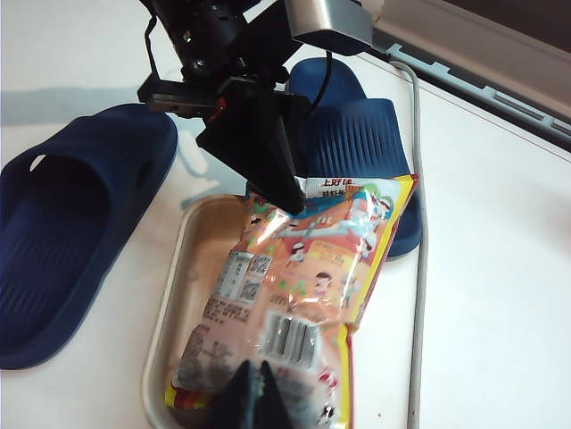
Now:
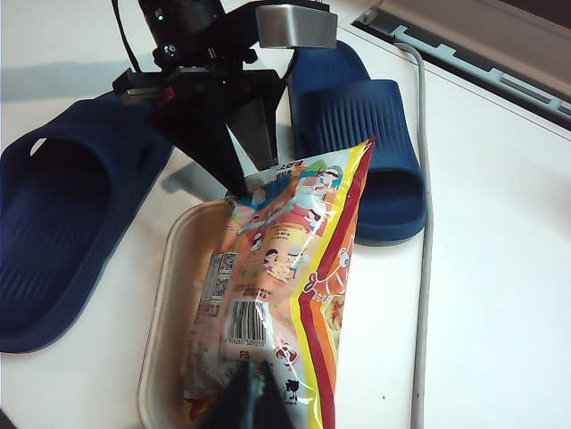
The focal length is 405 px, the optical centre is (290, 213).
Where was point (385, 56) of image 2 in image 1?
[381, 74]
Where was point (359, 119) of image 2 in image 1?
[355, 136]
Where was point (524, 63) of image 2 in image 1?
[516, 81]
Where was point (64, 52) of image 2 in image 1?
[65, 67]
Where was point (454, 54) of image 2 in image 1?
[448, 72]
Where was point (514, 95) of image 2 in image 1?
[506, 111]
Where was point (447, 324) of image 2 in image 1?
[442, 340]
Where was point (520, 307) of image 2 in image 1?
[514, 323]
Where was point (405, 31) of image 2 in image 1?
[400, 49]
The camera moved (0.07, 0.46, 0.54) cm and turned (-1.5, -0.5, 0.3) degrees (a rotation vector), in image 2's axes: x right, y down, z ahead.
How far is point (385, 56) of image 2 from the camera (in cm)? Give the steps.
Same point in image 1: (381, 74)
Lens distortion: small
Corrected for the turn = (381, 74) rotated by (1.5, 0.5, -0.3) degrees = (385, 61)
Shift in y = 61 - 56 = 5 px, too small to triangulate
Depth by eye: about 53.8 cm
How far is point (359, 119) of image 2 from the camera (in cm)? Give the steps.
Same point in image 1: (355, 136)
Lens distortion: small
Corrected for the turn = (355, 136) rotated by (1.5, 0.5, -0.3) degrees = (359, 124)
Shift in y = 124 - 119 = 5 px, too small to triangulate
Depth by eye: about 37.5 cm
